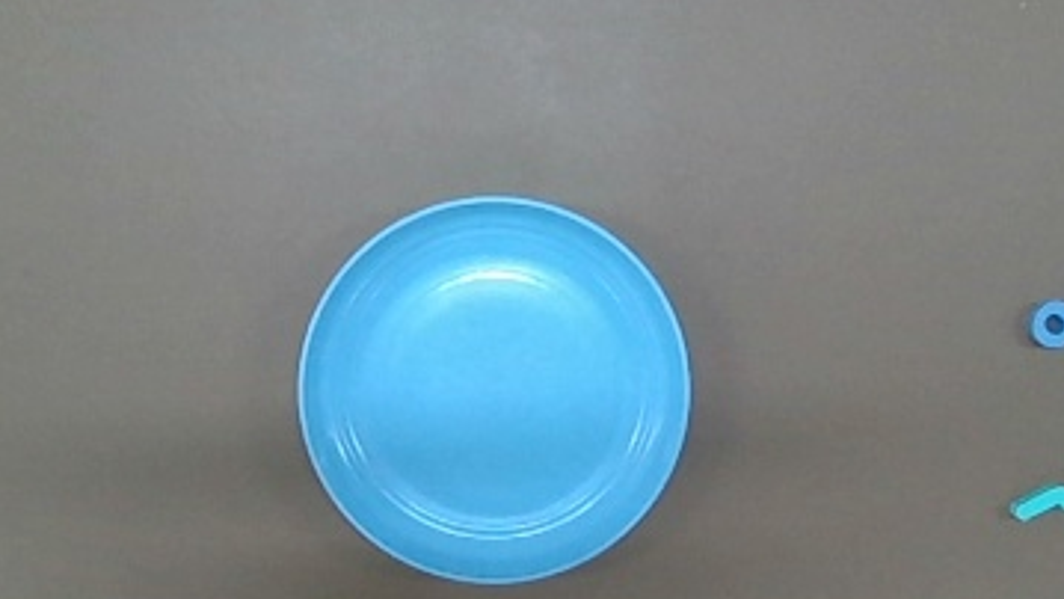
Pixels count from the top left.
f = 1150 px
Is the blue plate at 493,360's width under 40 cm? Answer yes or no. yes
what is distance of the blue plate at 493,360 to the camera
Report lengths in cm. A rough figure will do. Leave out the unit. 60
